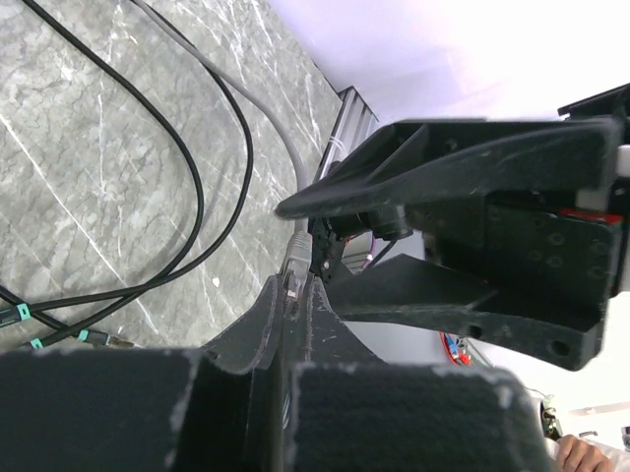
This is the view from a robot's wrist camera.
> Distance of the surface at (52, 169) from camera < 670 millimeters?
Yes.
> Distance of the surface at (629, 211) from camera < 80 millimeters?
No.
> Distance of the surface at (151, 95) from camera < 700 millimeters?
Yes.
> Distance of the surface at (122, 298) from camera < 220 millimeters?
No.
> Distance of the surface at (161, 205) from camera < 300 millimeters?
No.
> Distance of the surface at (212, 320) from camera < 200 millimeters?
No.
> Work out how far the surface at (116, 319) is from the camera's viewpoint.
324 millimeters.
